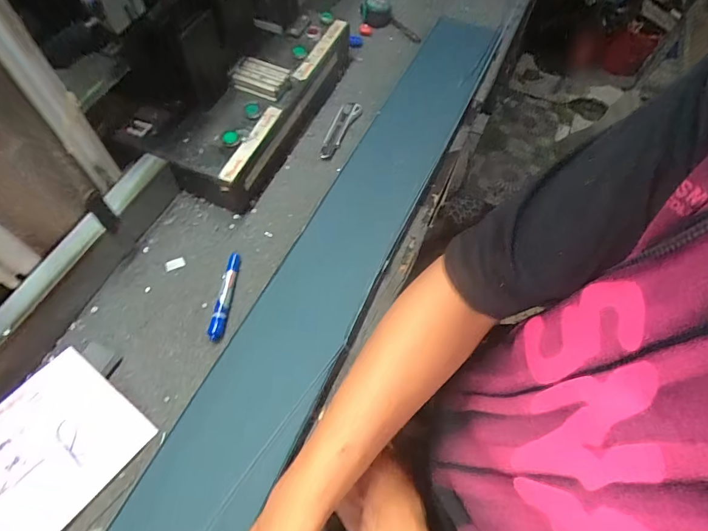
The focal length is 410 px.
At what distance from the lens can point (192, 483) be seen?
1.568ft

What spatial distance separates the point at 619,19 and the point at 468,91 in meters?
1.597

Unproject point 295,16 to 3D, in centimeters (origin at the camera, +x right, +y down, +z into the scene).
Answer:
(-10.4, -43.9, 72.6)

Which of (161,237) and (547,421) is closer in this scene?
(547,421)

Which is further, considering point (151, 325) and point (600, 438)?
point (151, 325)

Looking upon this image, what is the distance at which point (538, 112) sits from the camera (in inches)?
84.66

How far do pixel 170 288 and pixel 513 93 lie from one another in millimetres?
2195

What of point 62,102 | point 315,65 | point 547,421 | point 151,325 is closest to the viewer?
point 547,421

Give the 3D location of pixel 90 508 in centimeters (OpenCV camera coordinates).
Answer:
(-30.2, 28.0, 47.5)

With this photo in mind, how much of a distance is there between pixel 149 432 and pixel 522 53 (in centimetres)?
243.6

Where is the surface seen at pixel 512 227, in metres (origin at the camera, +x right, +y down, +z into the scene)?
(0.122, -0.029, 0.317)

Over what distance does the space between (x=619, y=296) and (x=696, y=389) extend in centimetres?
6.8

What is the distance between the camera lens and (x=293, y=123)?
0.712 meters

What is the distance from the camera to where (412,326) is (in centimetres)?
33.8

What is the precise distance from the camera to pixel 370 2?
0.754m

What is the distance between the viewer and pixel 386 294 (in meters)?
0.648

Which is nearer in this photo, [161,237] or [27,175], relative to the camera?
[27,175]

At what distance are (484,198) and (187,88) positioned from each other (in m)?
1.565

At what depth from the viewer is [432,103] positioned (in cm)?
112.3

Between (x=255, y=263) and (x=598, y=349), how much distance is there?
0.482m

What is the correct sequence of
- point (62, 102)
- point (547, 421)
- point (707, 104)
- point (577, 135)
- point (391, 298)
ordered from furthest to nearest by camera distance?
point (577, 135), point (391, 298), point (62, 102), point (547, 421), point (707, 104)

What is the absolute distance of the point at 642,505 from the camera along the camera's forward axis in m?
0.205

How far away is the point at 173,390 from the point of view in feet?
1.774
